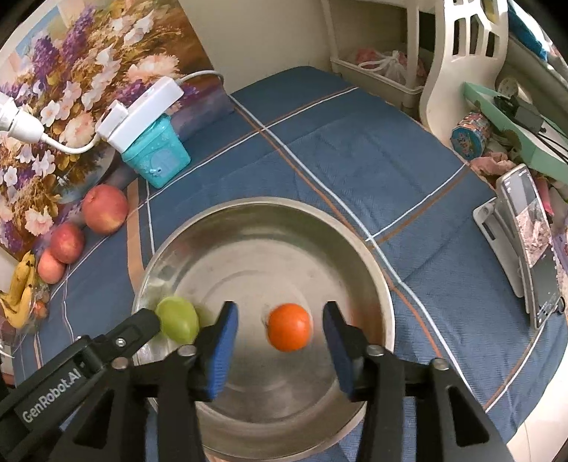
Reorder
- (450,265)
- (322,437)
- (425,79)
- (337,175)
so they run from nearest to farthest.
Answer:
1. (322,437)
2. (450,265)
3. (337,175)
4. (425,79)

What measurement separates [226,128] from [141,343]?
0.316 meters

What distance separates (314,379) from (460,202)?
0.741 feet

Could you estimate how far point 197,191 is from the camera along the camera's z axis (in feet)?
0.872

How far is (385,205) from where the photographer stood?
0.681 ft

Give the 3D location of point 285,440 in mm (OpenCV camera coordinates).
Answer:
(2, 155, 118)

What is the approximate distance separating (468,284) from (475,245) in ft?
0.142

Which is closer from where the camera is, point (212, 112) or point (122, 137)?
point (122, 137)

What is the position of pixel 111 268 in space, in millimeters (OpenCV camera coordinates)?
(-231, 45, 242)

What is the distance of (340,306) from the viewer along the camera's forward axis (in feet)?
0.571

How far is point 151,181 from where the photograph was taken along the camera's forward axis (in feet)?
0.917

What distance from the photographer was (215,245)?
218 mm

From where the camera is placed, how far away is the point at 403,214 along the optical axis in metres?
0.200

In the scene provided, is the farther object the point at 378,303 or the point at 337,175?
the point at 337,175

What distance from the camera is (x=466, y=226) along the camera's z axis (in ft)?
0.589

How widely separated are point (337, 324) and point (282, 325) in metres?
0.066

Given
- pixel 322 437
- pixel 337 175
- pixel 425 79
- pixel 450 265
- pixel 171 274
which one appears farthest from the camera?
pixel 425 79

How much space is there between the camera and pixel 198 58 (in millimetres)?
252

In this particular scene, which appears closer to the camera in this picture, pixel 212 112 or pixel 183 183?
pixel 183 183

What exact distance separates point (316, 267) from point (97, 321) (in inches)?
11.43

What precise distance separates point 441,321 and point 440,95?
28.9 centimetres

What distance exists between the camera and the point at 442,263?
17.0 cm

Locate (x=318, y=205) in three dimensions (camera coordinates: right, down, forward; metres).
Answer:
(0.033, -0.025, 0.221)
